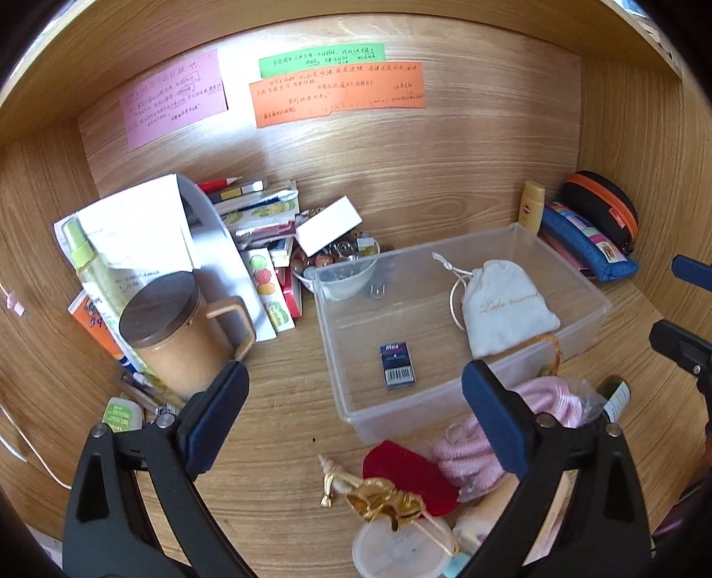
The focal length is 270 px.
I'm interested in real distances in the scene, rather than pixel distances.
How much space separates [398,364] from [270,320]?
0.150 meters

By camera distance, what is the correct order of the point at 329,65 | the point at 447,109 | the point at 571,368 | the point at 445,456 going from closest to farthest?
the point at 445,456
the point at 571,368
the point at 329,65
the point at 447,109

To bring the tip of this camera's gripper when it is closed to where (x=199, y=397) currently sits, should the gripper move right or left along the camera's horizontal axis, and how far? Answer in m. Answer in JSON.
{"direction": "left", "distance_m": 0.053}

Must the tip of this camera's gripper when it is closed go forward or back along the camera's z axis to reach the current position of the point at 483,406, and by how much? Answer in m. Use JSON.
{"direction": "back", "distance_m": 0.047}

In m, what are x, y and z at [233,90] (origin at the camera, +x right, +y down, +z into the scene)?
(-0.141, -0.228, 0.231)

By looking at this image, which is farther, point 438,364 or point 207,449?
point 438,364

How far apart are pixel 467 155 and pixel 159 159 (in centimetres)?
41.8

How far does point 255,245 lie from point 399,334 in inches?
6.92

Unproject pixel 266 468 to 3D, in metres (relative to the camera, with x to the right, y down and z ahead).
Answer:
(-0.076, 0.154, 0.186)

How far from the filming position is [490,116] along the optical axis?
29.7cm

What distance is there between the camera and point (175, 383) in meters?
0.200

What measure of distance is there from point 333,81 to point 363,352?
308mm

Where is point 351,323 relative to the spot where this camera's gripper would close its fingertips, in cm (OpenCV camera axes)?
(-0.4, 0.6, 17.8)

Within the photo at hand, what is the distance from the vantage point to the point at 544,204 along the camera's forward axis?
1.165 feet

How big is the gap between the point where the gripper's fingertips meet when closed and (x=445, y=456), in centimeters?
10.8

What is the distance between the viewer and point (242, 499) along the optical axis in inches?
6.37

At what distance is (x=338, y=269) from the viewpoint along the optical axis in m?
0.278

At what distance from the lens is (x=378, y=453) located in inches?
6.72

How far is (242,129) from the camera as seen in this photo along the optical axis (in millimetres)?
265

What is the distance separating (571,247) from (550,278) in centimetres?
11.7

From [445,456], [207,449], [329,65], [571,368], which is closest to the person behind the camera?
[207,449]

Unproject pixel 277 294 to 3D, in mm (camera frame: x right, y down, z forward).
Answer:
(-82, 7, 281)

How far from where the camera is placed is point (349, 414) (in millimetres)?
152

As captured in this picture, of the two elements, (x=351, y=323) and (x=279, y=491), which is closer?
(x=279, y=491)

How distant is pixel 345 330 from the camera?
30.3 centimetres

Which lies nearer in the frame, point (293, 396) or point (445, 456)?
point (445, 456)

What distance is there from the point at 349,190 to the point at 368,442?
29.1 cm
